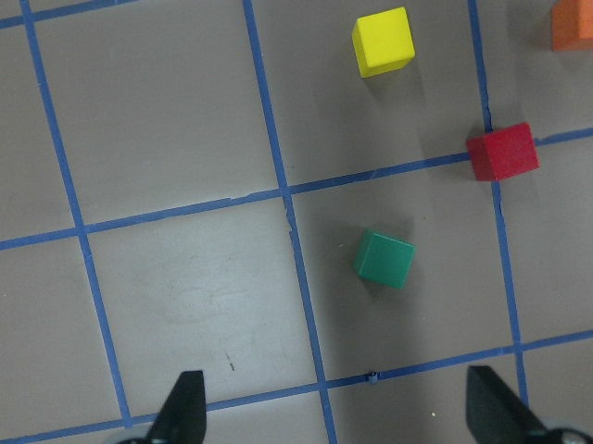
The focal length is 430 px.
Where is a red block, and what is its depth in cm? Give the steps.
Position in the image: (501, 154)
Edges: (496, 131), (510, 177)
Span in pixels = √((510 - 496)² + (177 - 131)²) = 48 px
Real span ≈ 4.9 cm
Distance = focal length · real span / span in pixels = 430 · 4.9 / 48 = 43.9 cm
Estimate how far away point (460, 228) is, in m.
0.50
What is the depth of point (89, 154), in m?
0.48
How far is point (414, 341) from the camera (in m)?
0.51
